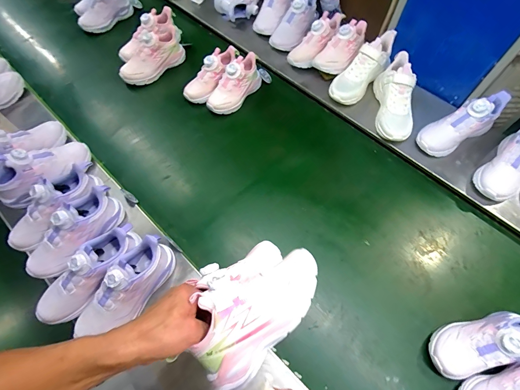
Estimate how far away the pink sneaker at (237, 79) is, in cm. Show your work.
Opposite edges: (256, 55), (206, 106)
Actual size across the view ≈ 19.8 cm
Size in the image = √((256 − 206)² + (106 − 55)²) = 71 px
Focal length ≈ 290 px
Distance = focal length × actual size / size in the image = 290 × 19.8 / 71 = 80.9 cm
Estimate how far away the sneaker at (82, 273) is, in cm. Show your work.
Opposite edges: (128, 223), (44, 323)
Actual size across the view ≈ 25.0 cm
Size in the image = √((128 − 44)² + (323 − 223)²) = 131 px
Distance = focal length × actual size / size in the image = 290 × 25.0 / 131 = 55.3 cm
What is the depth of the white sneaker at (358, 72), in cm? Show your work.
Opposite edges: (396, 31), (336, 102)
Actual size across the view ≈ 25.2 cm
Size in the image = √((396 − 336)² + (102 − 31)²) = 93 px
Distance = focal length × actual size / size in the image = 290 × 25.2 / 93 = 78.6 cm
